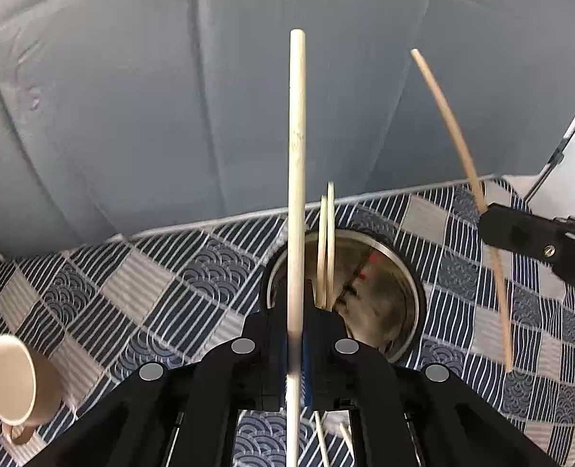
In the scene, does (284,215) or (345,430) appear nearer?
(345,430)

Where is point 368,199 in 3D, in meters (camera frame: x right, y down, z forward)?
(0.122, -0.051, 0.432)

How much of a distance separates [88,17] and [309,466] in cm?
43.9

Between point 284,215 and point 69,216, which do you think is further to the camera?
point 284,215

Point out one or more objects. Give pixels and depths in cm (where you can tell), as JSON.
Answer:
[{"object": "pale chopstick", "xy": [296, 172], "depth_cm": 8.5}, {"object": "round metal container", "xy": [407, 287], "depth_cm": 18.6}, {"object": "beige mug", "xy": [14, 382]}, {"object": "tablecloth", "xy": [140, 287], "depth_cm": 32.3}]

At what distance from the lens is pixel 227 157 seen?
0.296 metres

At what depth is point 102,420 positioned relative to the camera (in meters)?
0.049

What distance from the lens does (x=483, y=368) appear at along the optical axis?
294 mm

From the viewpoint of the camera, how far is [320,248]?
19.3 cm

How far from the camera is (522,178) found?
20.86 inches

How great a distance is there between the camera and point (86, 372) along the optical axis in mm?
251

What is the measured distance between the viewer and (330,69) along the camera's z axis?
0.237 metres

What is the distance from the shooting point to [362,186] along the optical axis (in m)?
0.409

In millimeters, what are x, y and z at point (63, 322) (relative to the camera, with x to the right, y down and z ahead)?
(-279, 116, 278)

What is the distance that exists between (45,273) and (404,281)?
438 mm

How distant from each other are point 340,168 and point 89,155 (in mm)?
292

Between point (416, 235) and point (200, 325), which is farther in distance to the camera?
point (416, 235)

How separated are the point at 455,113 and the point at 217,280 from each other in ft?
1.229
